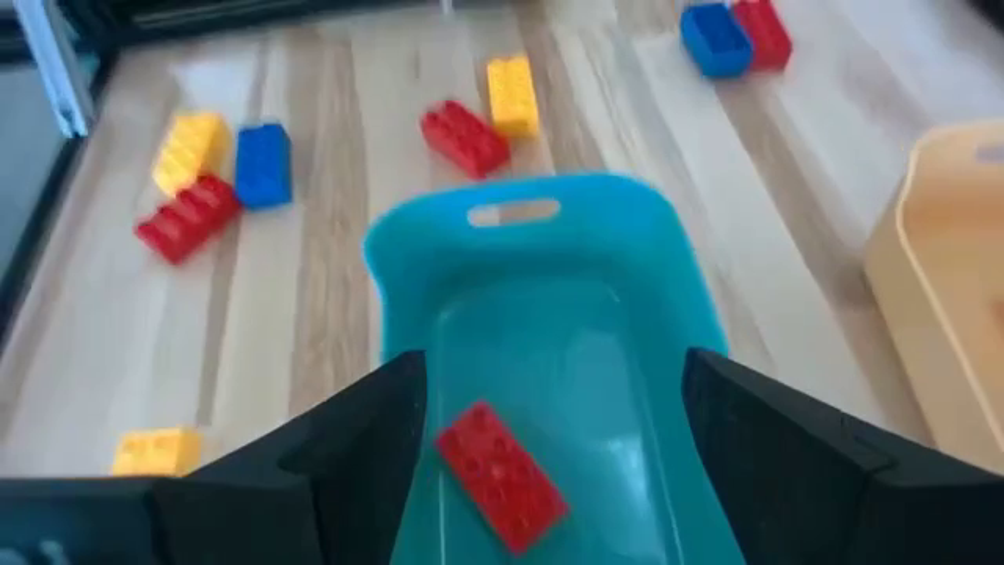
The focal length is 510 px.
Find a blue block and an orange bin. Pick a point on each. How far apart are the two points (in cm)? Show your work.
Blue block: at (262, 178), depth: about 34.3 cm
Orange bin: at (935, 245), depth: about 29.2 cm
Difference across the image: about 41.9 cm
Depth difference = 34.3 - 29.2 = 5.1 cm
Distance = sqrt(difference across the image^2 + depth difference^2) = sqrt(41.9^2 + 5.1^2) = 42.2 cm
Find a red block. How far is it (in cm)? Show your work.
Pixel: (507, 485)
Opposite edges: (455, 421), (543, 533)
Size in pixels = sqrt((543 - 455)^2 + (533 - 421)^2) = 142 px
Real size: about 6.5 cm
Depth = focal length * real size / size in pixels = 510 * 6.5 / 142 = 23.3 cm
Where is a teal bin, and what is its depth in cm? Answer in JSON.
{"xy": [552, 308], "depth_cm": 29.2}
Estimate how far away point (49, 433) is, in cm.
28.4
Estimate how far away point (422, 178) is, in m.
0.36
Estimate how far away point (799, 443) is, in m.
0.07
